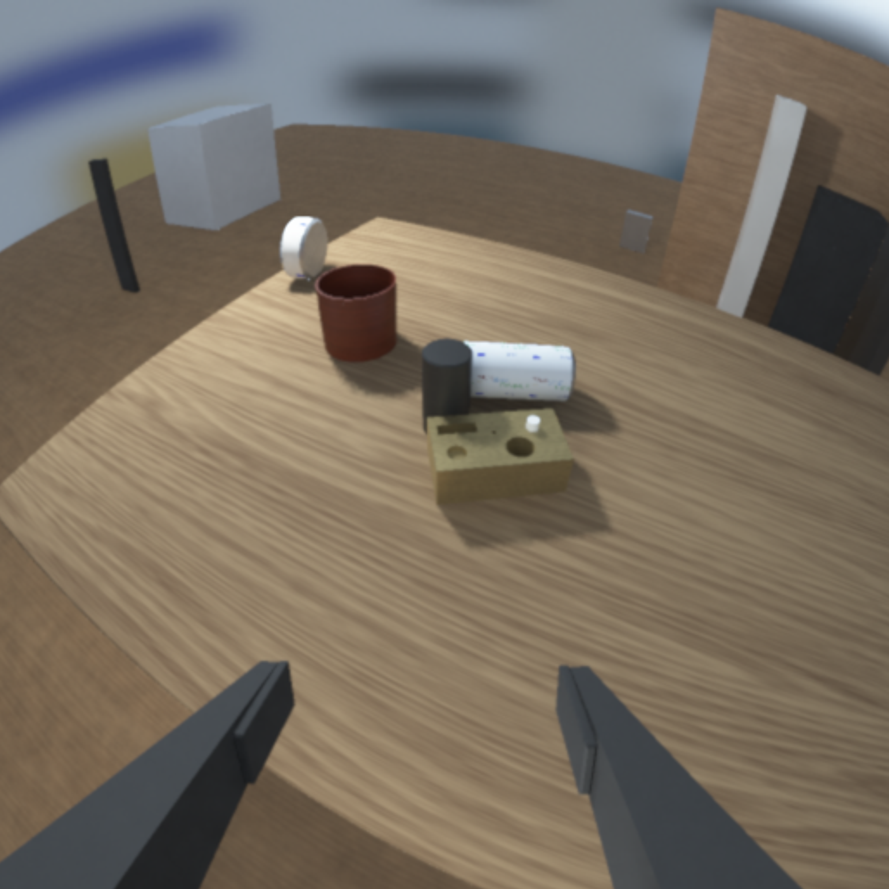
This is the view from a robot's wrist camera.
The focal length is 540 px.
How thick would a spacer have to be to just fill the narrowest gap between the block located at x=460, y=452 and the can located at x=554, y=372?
4cm
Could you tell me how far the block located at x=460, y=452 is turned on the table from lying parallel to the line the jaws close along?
9 degrees
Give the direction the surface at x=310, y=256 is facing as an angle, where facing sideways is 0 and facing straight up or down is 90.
0 degrees
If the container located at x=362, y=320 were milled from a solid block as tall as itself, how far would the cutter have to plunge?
7cm
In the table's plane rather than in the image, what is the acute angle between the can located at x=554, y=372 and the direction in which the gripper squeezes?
0 degrees
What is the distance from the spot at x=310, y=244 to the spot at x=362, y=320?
22cm
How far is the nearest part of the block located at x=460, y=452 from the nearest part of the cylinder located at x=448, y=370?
1cm
